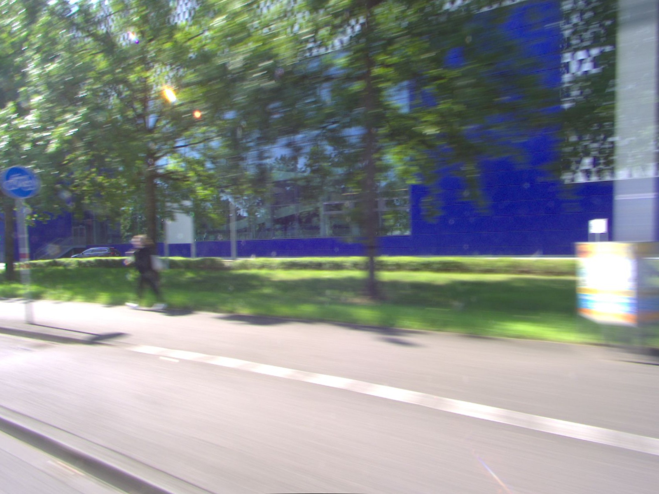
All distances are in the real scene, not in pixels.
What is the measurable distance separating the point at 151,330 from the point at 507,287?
10005mm

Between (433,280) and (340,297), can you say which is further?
(433,280)

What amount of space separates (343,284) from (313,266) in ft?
17.1

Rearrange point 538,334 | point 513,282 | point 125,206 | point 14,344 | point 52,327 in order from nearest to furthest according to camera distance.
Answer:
point 538,334 → point 14,344 → point 52,327 → point 513,282 → point 125,206

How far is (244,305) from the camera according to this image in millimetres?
8364

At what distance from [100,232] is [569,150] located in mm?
58051

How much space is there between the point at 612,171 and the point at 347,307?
8086 millimetres

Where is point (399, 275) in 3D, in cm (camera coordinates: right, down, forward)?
(278, 109, 1630)

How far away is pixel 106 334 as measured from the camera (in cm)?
650

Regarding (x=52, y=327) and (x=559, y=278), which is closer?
(x=52, y=327)

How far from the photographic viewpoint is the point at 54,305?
985cm

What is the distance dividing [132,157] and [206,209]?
25.4 feet

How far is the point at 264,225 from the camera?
63646 millimetres

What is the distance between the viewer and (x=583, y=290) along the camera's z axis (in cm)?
1188

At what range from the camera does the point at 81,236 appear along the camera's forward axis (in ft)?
161

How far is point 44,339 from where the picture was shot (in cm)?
677

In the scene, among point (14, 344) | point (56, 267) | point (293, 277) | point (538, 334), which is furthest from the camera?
point (56, 267)

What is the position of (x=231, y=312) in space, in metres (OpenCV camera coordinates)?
(-2.00, 1.28, 8.14)

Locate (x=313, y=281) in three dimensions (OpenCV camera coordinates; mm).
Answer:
(-642, 1309, 15692)

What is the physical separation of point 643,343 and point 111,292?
12848 millimetres

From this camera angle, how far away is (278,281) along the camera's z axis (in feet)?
55.0

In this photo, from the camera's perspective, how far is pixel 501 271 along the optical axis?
16.1m

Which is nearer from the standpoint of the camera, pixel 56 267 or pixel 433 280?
pixel 433 280
